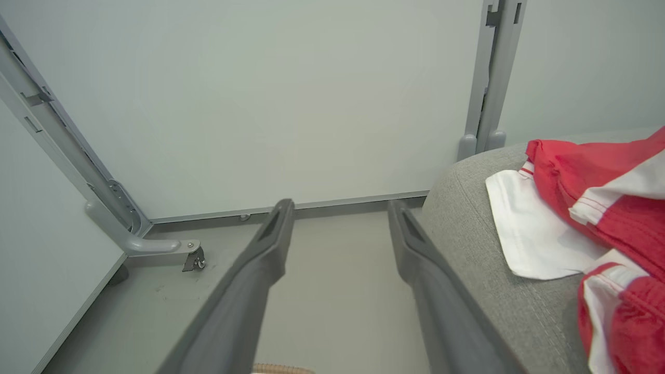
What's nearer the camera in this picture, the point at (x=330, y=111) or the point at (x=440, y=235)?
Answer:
the point at (x=440, y=235)
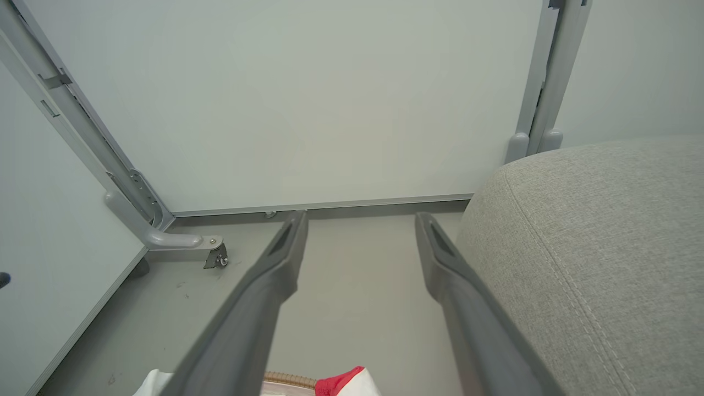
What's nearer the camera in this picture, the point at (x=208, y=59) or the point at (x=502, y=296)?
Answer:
the point at (x=502, y=296)
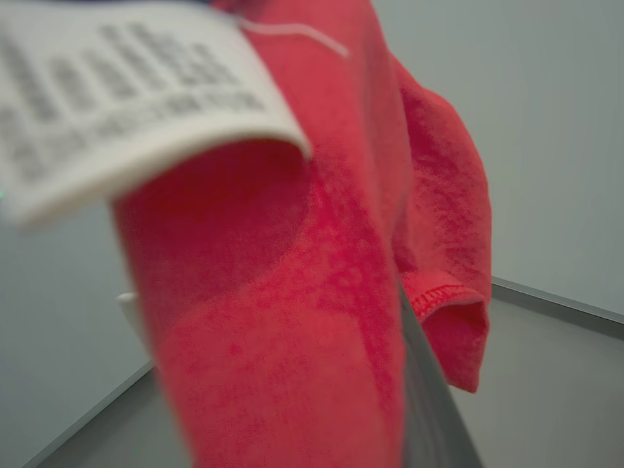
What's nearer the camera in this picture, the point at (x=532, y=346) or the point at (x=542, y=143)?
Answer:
the point at (x=542, y=143)
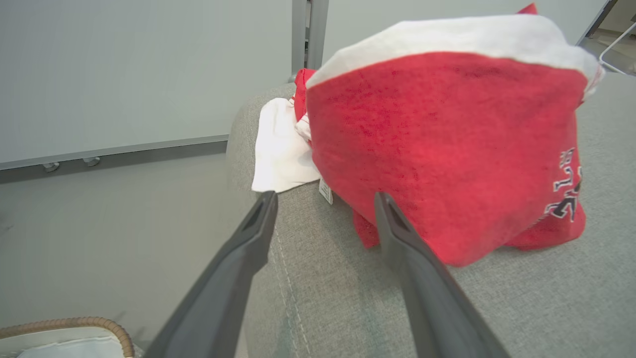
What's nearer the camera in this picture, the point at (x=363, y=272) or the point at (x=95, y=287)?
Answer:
the point at (x=363, y=272)
